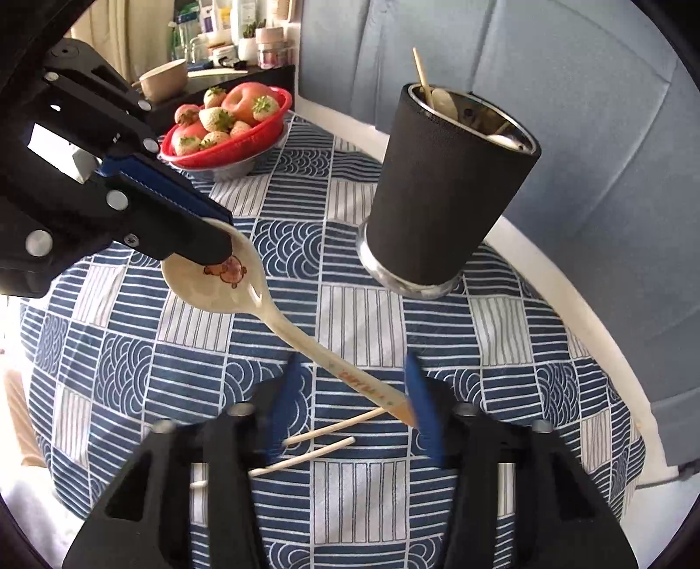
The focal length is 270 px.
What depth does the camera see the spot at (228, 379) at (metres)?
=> 0.190 meters.
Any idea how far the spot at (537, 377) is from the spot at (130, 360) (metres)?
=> 0.395 meters.
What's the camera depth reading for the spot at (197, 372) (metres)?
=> 0.187 meters.
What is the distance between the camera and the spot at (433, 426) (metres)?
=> 0.074 meters.
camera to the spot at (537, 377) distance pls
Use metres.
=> 0.217 meters.
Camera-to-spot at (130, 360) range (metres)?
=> 0.179 meters.
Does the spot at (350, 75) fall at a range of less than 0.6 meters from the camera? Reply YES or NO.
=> YES.
